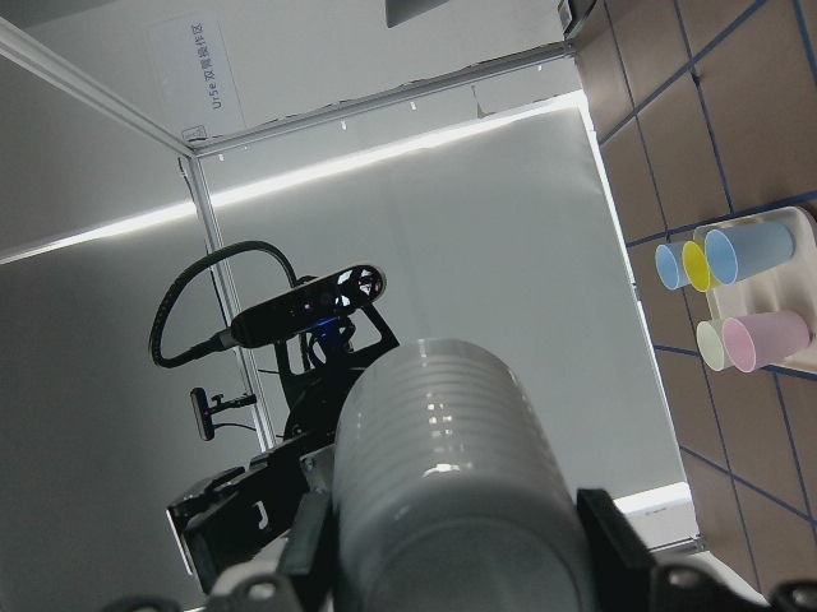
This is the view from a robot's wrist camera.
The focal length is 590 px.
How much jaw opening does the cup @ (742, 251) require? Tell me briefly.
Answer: The cup @ (742, 251) has a width of 6.6 cm.
